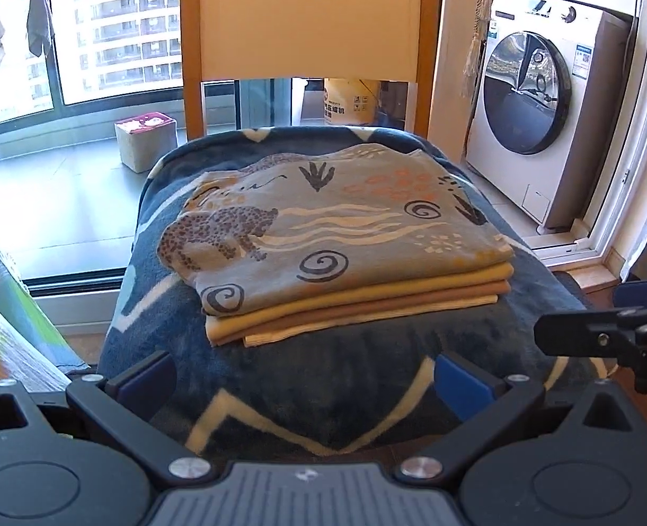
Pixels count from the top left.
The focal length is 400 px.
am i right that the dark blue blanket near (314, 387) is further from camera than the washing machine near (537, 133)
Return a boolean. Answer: false
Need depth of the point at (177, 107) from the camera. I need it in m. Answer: That's 1.822 metres.
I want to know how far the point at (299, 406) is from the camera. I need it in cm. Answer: It's about 25.6 centimetres away.
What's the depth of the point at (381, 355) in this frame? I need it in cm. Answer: The point at (381, 355) sits about 28.4 centimetres away.
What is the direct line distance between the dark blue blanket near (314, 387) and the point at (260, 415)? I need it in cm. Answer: Best guess: 4.2 centimetres.
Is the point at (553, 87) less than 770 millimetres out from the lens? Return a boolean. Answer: false
